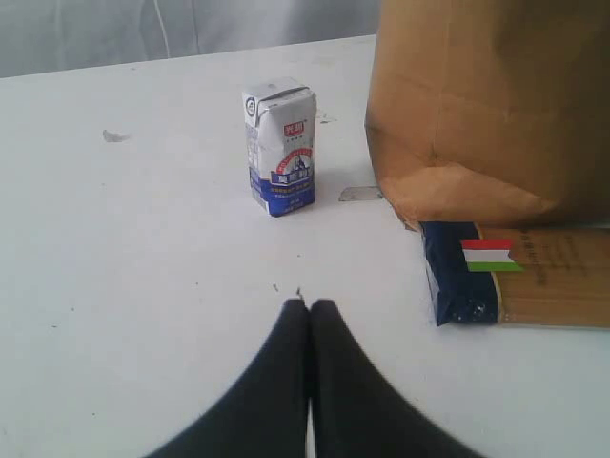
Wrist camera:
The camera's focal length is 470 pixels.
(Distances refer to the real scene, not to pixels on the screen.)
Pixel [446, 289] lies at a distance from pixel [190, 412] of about 0.17 meters.
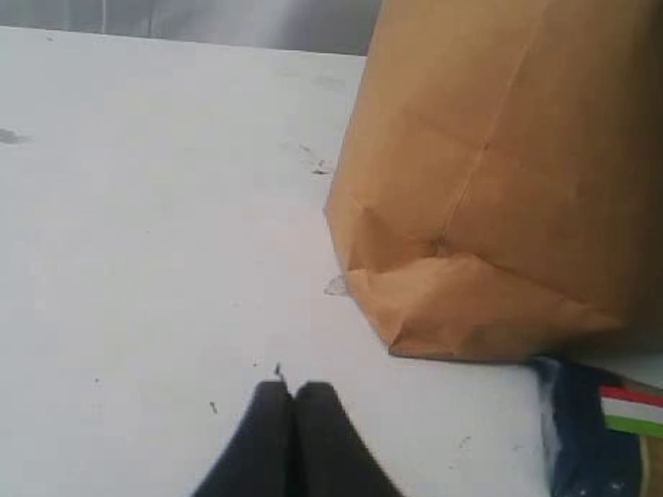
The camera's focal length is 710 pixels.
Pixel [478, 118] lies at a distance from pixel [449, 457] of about 0.16 meters.
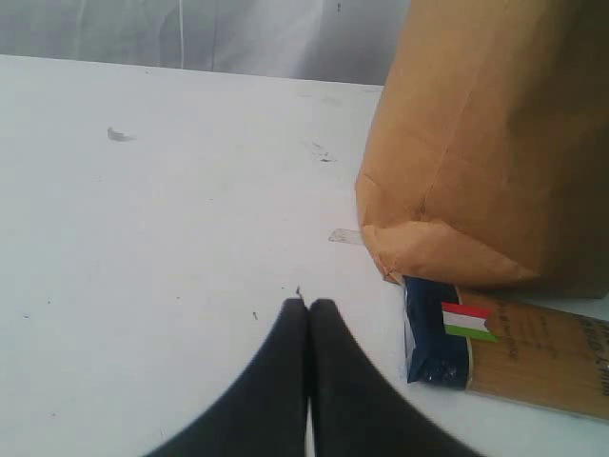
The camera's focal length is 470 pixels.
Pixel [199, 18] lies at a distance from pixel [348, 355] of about 0.75 meters.
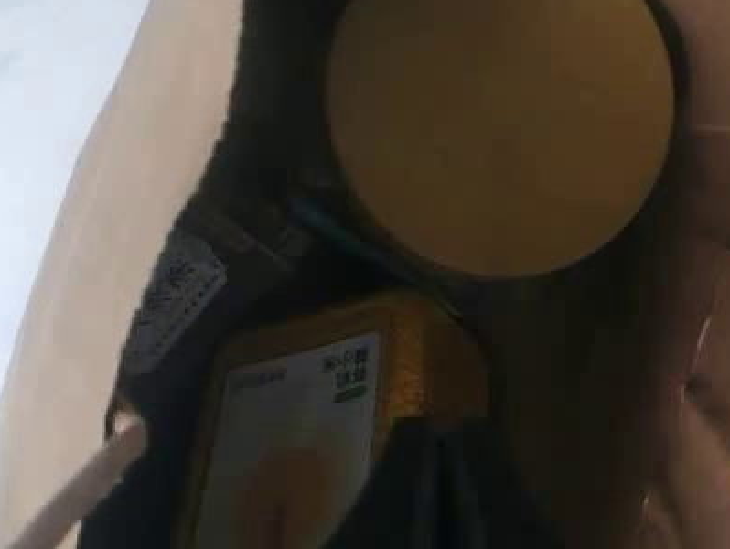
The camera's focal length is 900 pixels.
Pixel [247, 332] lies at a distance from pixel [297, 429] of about 0.05 meters.
